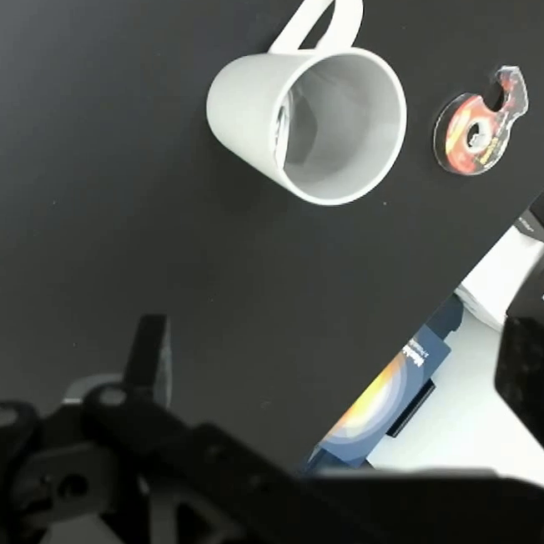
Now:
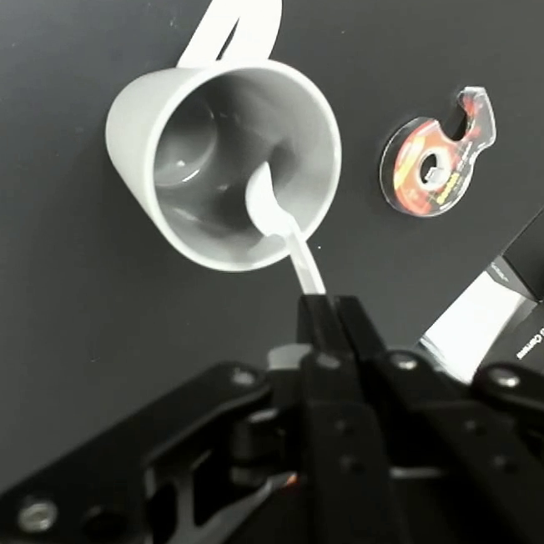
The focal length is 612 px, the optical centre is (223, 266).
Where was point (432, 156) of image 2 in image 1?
[476, 125]
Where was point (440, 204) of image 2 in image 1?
[483, 164]
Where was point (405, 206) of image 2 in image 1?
[454, 167]
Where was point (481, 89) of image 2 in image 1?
[515, 68]
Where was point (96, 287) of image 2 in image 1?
[214, 241]
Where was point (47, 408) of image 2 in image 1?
[177, 338]
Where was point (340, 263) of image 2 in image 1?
[397, 218]
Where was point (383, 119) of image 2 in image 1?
[437, 95]
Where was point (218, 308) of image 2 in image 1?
[305, 255]
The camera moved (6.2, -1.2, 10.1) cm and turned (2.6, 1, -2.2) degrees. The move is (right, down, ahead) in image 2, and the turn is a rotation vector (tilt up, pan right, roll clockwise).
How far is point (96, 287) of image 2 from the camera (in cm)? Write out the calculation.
Same point in image 1: (214, 241)
Lens distortion: small
Without the rotation = (214, 241) rotated by (-2.6, -1, 2.2) degrees = (204, 268)
Parallax in x = 204 - 96 = 108 px
Pixels from centre = 204 - 223 = -19 px
Depth = (focal length × move right - pixels from centre × move ahead) / parallax = (612 × 6.2 - (-19) × 10.1) / 108 = (3794.4 - (-191.9)) / 108 = 3986.3 / 108 = 36.9 cm
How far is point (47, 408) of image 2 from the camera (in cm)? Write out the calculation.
Same point in image 1: (177, 338)
Lens distortion: small
Without the rotation = (177, 338) rotated by (-2.6, -1, 2.2) degrees = (163, 364)
Parallax in x = 163 - 47 = 116 px
Pixels from centre = 163 - 223 = -60 px
Depth = (focal length × move right - pixels from centre × move ahead) / parallax = (612 × 6.2 - (-60) × 10.1) / 116 = (3794.4 - (-606)) / 116 = 4400.4 / 116 = 37.9 cm
